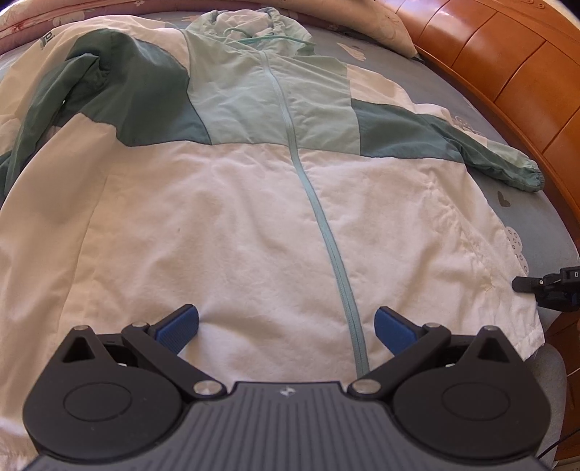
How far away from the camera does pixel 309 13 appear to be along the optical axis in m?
0.665

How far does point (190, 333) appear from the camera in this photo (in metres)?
0.127

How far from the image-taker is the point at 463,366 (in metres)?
0.060

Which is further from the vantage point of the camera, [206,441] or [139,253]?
[139,253]

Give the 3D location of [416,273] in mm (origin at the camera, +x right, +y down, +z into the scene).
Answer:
(104, 23, 201)

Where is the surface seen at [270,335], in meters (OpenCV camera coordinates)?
(-0.009, 0.052, 0.149)

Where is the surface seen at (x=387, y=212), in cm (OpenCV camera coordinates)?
(8.9, -2.9, 22.9)

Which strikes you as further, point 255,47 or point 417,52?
point 417,52

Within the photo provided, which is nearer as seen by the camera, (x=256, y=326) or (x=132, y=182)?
(x=256, y=326)

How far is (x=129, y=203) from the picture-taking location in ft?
0.543

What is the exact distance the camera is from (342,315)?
164mm

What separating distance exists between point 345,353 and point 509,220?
37.9 cm

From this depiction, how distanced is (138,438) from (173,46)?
32.6 centimetres

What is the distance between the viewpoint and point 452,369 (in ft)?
0.200

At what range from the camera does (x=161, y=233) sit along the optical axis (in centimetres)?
16.2

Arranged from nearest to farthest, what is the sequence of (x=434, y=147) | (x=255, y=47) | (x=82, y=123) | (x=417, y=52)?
1. (x=82, y=123)
2. (x=434, y=147)
3. (x=255, y=47)
4. (x=417, y=52)

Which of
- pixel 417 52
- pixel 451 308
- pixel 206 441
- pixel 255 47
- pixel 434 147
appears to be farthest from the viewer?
pixel 417 52

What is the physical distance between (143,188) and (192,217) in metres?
0.047

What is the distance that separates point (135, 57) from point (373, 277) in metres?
0.255

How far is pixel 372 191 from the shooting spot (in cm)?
23.8

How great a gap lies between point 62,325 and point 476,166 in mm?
525

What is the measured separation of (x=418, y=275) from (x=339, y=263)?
7.4cm

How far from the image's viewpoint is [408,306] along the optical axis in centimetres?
18.4
